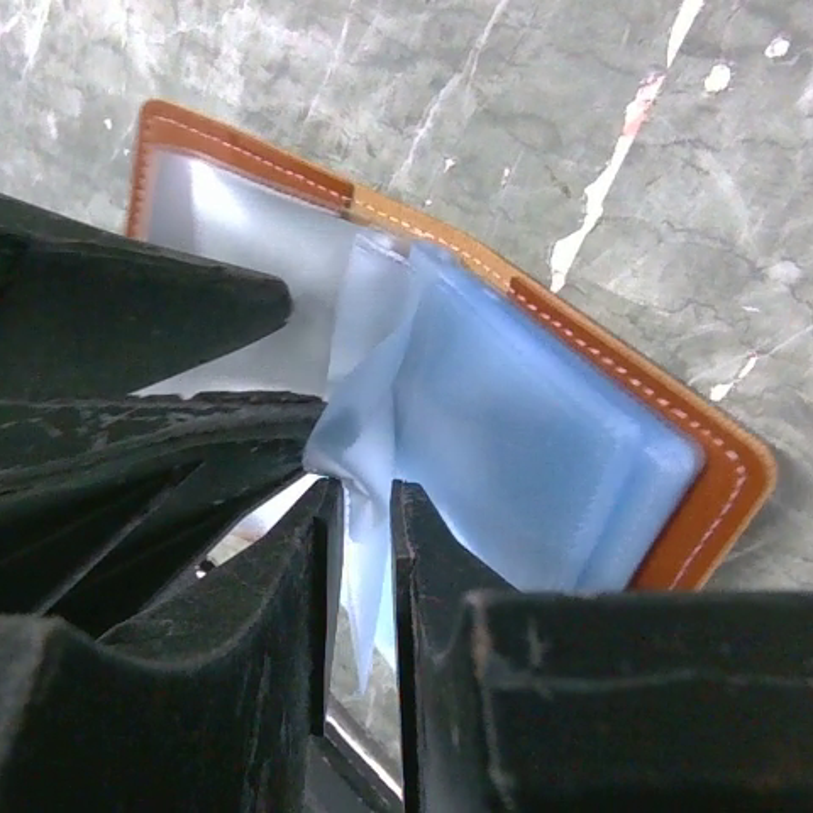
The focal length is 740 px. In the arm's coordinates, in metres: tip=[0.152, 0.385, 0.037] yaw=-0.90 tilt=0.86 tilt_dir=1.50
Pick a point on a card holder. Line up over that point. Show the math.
Card holder: pixel (734, 481)
Where the gripper would land: (450, 454)
Gap right in the image ≈ 0.062 m
Gap up in the image ≈ 0.014 m (measured in the arm's xy plane; from this camera angle, the point appears below the landing spot)
Image right, in the arm's axes = (cos(yaw), sin(yaw)) = (cos(-0.90), sin(-0.90)) = (0.622, -0.783)
Image up, in the arm's axes = (-sin(yaw), cos(yaw)) = (0.783, 0.622)
Move = gap right × image right + gap up × image up = 0.062 × (0.622, -0.783) + 0.014 × (0.783, 0.622) = (0.050, -0.040) m
Target = tip + move = (0.152, 0.385) + (0.050, -0.040) = (0.202, 0.345) m
Distance to move = √(0.050² + (-0.040)²) = 0.064 m
Lined up before the move (within 0.02 m)? 0.064 ≥ 0.02, so no
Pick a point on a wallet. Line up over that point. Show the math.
Wallet: pixel (236, 202)
Where the gripper would land: (450, 454)
Gap right in the image ≈ -0.046 m
Gap up in the image ≈ 0.056 m
Image right, in the arm's axes = (cos(yaw), sin(yaw)) = (cos(-0.90), sin(-0.90)) = (0.622, -0.783)
Image up, in the arm's axes = (-sin(yaw), cos(yaw)) = (0.783, 0.622)
Move = gap right × image right + gap up × image up = -0.046 × (0.622, -0.783) + 0.056 × (0.783, 0.622) = (0.015, 0.071) m
Target = tip + move = (0.152, 0.385) + (0.015, 0.071) = (0.167, 0.456) m
Distance to move = √(0.015² + 0.071²) = 0.073 m
Lined up before the move (within 0.02 m)? 0.073 ≥ 0.02, so no
